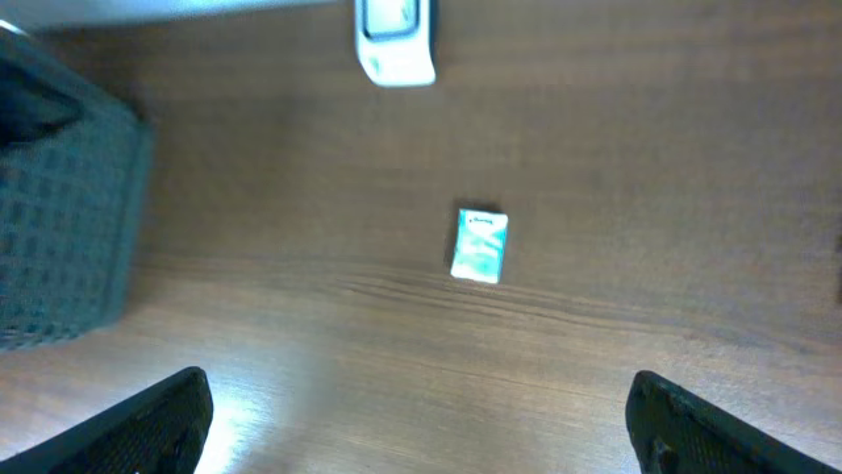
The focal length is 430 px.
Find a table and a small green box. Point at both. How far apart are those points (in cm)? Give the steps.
Table: pixel (684, 158), depth ~ 45.0 cm
Small green box: pixel (480, 246), depth ~ 46.8 cm
Offset across the image ~ 23.4 cm
Depth offset = 46.8 - 45.0 = 1.8 cm
Straight-line distance = sqrt(offset across the image**2 + depth offset**2) = sqrt(23.4**2 + 1.8**2) = 23.5 cm
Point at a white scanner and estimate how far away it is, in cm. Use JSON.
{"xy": [392, 41], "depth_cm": 50.2}
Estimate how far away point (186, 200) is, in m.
0.63
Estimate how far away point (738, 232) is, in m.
0.42
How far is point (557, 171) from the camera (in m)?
0.49
